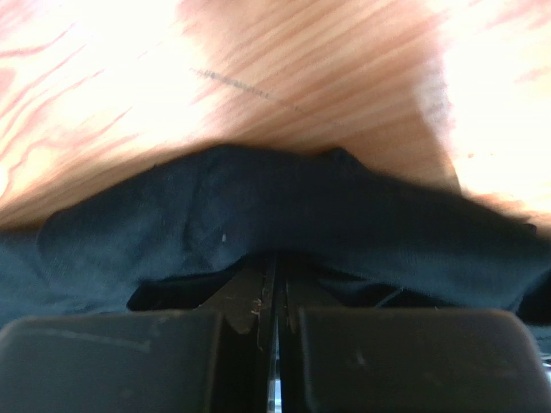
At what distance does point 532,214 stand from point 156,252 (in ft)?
0.483

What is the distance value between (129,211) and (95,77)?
0.168ft

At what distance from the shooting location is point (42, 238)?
0.467 ft

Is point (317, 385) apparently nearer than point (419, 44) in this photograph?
Yes

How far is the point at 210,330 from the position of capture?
0.035 metres

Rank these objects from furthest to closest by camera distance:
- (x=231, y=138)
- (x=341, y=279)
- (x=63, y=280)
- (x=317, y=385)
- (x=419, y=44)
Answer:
(x=63, y=280)
(x=341, y=279)
(x=231, y=138)
(x=419, y=44)
(x=317, y=385)

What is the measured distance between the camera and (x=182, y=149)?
0.112 meters

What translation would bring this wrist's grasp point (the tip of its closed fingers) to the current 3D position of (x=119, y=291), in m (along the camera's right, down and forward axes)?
(-0.069, 0.021, 0.013)

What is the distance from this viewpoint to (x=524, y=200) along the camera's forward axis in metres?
0.135

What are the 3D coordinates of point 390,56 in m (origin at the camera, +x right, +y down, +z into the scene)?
(0.026, -0.034, 0.083)

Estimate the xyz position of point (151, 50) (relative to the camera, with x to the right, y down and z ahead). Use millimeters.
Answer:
(-28, -35, 83)

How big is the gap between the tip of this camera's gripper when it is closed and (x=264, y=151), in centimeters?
5.2

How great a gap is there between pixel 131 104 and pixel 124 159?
0.97 inches

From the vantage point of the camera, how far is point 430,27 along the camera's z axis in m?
0.077

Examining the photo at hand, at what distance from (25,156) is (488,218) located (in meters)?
0.159

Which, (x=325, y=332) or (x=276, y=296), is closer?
(x=325, y=332)

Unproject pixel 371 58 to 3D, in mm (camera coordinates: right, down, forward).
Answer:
(22, -34, 84)

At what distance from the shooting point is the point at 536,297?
0.168 m

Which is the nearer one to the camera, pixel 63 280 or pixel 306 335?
pixel 306 335

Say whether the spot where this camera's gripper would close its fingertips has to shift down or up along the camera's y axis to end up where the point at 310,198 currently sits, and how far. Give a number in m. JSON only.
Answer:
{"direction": "up", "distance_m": 0.019}

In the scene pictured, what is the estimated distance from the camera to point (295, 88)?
3.60 inches

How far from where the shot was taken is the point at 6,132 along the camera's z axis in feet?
0.344

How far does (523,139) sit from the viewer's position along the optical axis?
10.7cm

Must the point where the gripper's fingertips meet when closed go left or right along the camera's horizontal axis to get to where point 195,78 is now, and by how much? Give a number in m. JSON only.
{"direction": "left", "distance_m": 0.020}

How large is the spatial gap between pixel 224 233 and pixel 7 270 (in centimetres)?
11.6

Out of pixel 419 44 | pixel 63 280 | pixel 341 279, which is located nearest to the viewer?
pixel 419 44
